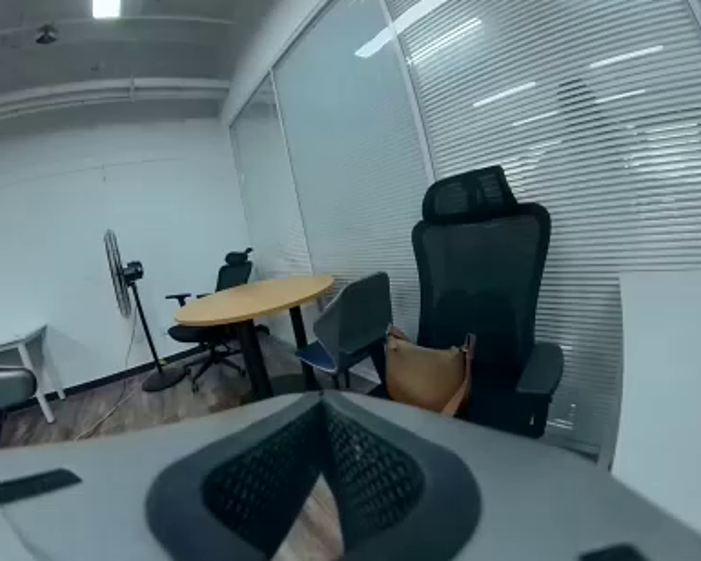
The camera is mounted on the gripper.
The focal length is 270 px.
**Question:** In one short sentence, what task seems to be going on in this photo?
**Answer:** No clear task is under way; the gripper is just facing a room with office furniture.

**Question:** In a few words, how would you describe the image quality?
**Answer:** Slightly soft, with wide-angle distortion

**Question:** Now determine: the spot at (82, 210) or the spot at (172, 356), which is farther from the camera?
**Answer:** the spot at (172, 356)

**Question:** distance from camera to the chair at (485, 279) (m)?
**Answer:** approximately 0.96 m

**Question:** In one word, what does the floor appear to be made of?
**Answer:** Wood

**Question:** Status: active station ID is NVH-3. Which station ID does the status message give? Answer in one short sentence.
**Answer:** The active station ID is NVH-3.

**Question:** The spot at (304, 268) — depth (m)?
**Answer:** approximately 2.13 m

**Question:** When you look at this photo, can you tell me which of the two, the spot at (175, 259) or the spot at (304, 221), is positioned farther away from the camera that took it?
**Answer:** the spot at (175, 259)

